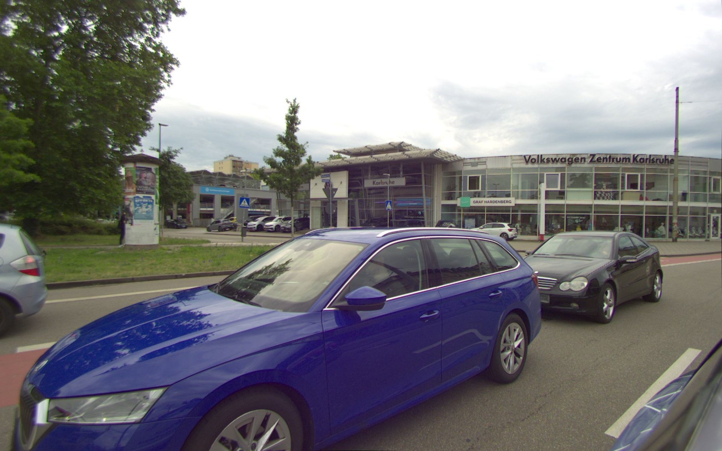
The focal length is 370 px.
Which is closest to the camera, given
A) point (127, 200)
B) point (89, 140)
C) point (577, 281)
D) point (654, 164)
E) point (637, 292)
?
point (577, 281)

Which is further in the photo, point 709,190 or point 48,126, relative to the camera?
point 709,190

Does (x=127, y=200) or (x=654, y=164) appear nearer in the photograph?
(x=127, y=200)

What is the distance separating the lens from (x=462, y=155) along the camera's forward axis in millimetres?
34798

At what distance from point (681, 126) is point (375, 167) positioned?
27.0 meters

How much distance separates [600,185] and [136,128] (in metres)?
36.6

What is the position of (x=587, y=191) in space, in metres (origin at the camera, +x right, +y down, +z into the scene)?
(19.80, -2.46, 31.87)

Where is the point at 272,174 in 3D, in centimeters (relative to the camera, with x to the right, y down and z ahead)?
(-387, -210, 1731)

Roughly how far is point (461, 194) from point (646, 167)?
15.7m

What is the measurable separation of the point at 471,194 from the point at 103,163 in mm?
30672

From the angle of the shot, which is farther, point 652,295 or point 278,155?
point 278,155

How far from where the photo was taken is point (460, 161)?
117 feet

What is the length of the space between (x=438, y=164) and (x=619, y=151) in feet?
49.5

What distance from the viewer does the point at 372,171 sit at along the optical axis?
156 feet

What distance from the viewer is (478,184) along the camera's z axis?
127ft

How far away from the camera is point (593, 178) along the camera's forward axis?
3249 cm

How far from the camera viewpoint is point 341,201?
39684 mm

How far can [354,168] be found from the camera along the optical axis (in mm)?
44260

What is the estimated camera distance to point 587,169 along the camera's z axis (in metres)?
32.8

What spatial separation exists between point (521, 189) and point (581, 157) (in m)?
5.33

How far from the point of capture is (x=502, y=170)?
34753mm

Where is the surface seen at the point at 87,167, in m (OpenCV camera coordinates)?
(-16.98, -3.26, 23.57)

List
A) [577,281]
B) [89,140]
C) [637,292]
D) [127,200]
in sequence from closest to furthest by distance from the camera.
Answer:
[577,281] → [637,292] → [127,200] → [89,140]
